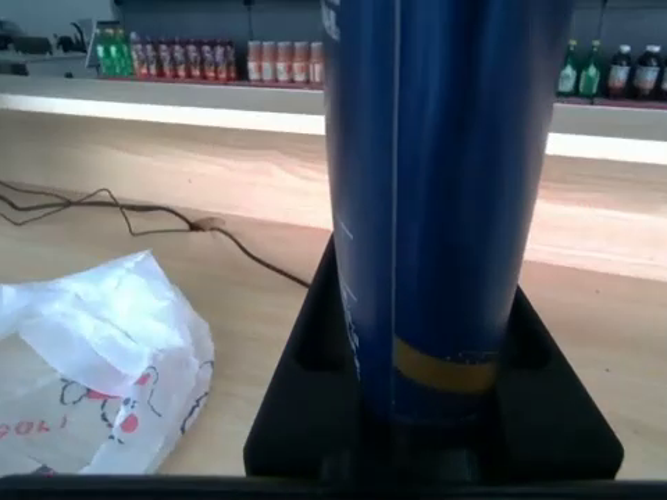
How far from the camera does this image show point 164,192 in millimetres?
692

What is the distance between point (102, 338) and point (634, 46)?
6.486 ft

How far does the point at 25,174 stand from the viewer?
790 millimetres

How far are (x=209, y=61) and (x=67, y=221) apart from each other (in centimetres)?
176.0

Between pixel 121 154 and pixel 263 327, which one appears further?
pixel 121 154

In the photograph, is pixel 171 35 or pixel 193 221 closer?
pixel 193 221

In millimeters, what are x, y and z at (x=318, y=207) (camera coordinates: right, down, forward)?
(-18, -57, 612)

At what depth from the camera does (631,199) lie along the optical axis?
44.8 centimetres

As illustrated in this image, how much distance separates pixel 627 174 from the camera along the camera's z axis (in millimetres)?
443

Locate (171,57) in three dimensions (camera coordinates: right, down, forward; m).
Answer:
(-0.751, -0.900, 2.184)

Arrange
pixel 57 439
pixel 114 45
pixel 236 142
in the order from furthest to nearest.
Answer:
pixel 114 45
pixel 236 142
pixel 57 439

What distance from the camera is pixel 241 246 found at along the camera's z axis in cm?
56.8

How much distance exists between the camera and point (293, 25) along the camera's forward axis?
2.128 metres

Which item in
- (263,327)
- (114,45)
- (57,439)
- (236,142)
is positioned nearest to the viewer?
(57,439)

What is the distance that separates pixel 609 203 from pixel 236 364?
0.409m

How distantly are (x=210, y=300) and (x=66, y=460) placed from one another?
0.202m

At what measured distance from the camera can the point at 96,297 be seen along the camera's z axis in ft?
1.325

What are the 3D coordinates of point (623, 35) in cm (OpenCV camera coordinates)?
(108.8, -80.8, 160.2)

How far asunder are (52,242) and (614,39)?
1.920 m

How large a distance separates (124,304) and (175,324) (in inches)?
2.31

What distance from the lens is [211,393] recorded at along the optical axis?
14.61 inches

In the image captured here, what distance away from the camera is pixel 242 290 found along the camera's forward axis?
495mm
